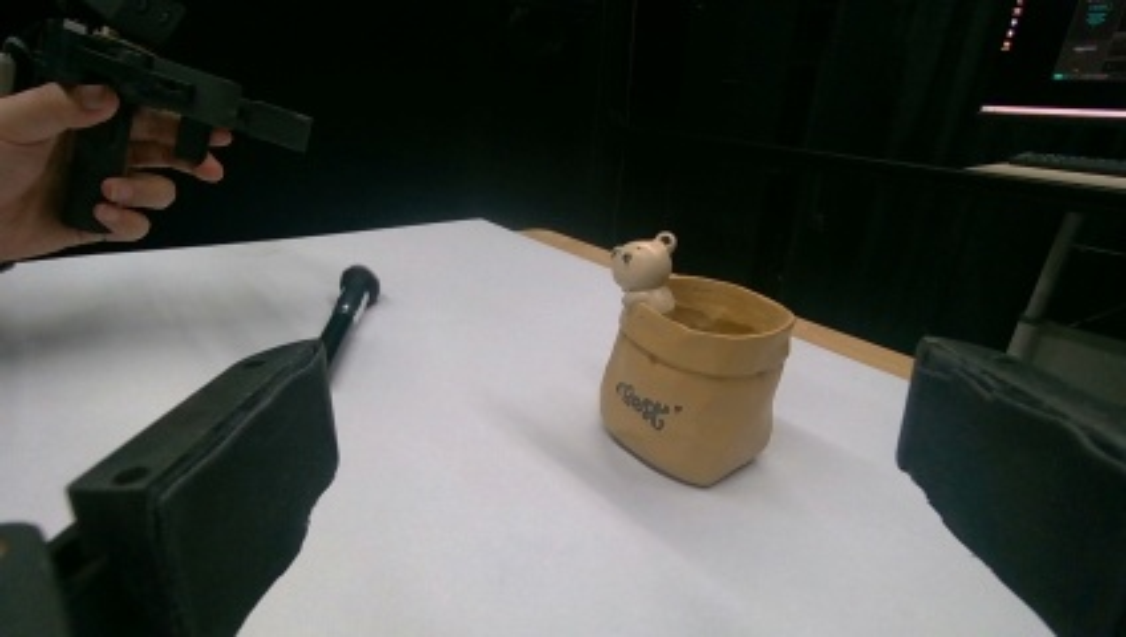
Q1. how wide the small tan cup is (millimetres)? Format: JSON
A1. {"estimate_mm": 75}

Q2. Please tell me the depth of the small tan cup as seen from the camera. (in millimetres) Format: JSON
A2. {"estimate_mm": 242}

